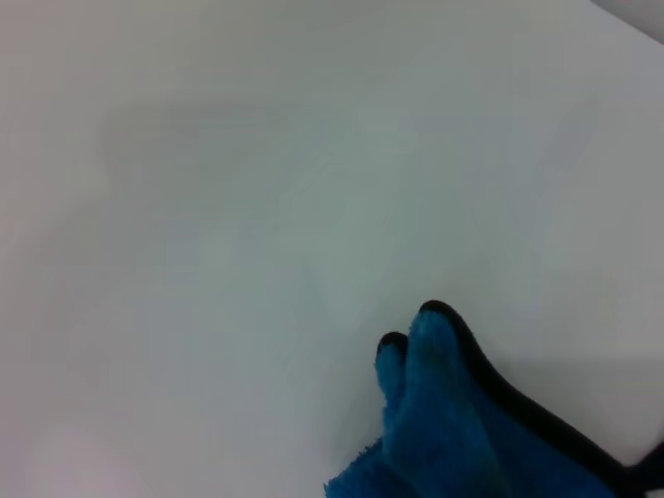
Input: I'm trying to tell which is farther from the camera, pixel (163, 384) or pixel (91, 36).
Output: Pixel (91, 36).
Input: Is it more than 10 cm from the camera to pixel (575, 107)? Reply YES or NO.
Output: YES.
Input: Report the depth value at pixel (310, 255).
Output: ~23.3 cm.
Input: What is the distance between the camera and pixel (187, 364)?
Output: ~21.9 cm.
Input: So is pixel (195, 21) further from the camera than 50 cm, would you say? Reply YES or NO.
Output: NO.
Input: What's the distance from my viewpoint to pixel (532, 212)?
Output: ~24.0 cm.
